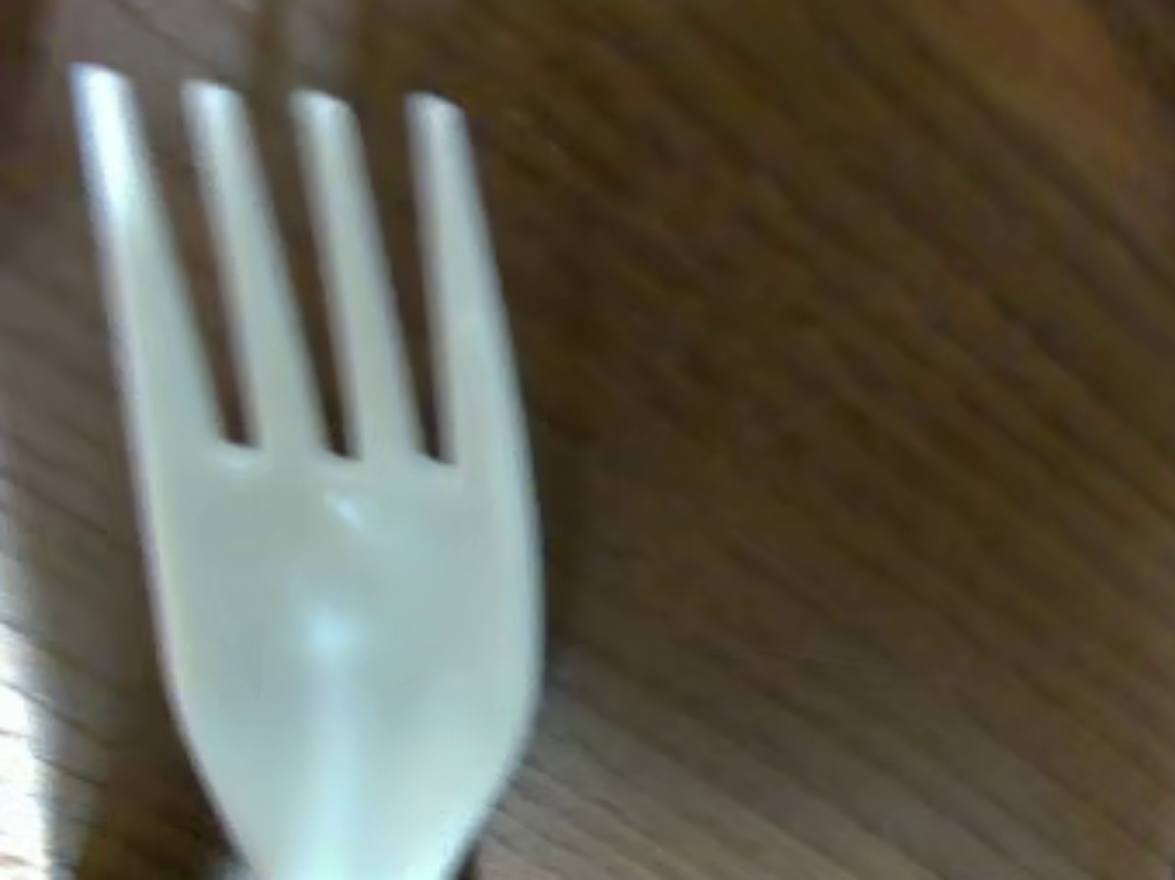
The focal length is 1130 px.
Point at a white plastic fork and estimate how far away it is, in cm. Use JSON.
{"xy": [341, 573], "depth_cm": 8.0}
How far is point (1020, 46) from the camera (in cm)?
6.6
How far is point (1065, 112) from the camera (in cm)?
6.8
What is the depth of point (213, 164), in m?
0.07
